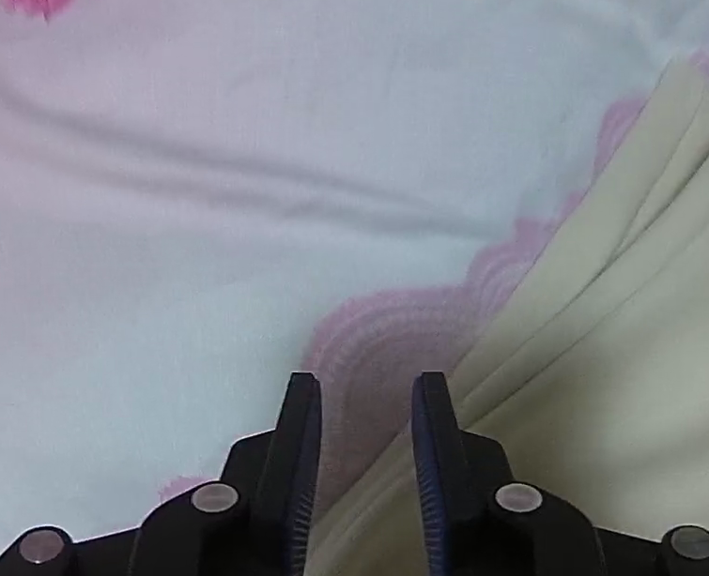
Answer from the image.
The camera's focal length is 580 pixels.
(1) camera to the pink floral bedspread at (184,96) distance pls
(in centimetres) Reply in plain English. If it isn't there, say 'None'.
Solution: About 19.6 cm.
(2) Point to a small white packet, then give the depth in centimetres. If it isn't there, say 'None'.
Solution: None
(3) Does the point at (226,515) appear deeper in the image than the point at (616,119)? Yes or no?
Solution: no
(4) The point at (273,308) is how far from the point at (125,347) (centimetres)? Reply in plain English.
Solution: They're about 5.2 cm apart.
